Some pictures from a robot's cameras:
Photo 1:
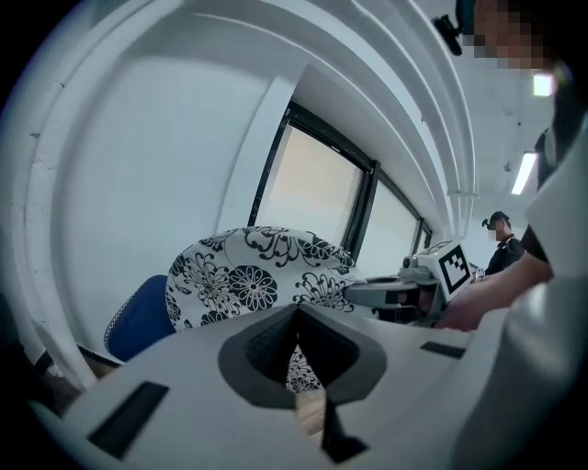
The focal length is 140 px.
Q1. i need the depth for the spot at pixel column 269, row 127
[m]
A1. About 0.419 m.

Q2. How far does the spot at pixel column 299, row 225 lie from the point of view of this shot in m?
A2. About 0.960 m.

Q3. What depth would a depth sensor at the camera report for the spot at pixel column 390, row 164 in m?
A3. About 1.036 m.

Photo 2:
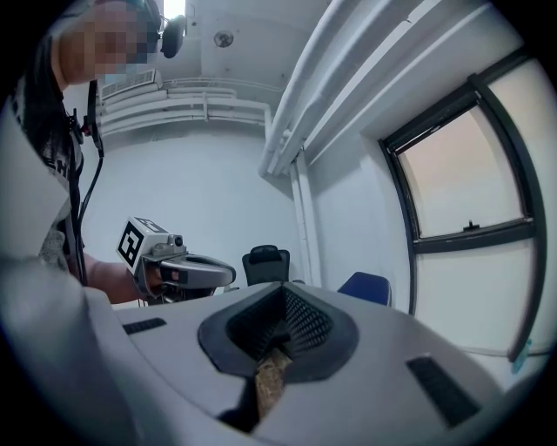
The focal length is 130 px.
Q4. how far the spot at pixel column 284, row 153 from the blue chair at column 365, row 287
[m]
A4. About 1.415 m.

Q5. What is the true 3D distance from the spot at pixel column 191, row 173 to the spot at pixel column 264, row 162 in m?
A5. About 0.934 m.

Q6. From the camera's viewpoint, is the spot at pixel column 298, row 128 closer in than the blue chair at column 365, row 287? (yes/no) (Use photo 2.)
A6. No.

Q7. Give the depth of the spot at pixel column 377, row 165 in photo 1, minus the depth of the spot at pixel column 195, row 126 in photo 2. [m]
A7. -0.456 m.

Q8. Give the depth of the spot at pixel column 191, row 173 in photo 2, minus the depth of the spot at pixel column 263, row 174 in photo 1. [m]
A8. 0.712 m.

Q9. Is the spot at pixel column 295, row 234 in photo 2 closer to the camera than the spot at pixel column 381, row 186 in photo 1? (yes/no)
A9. No.

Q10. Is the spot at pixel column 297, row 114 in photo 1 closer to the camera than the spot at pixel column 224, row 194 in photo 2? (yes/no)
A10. Yes.

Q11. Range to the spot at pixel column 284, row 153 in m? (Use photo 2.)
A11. About 1.348 m.

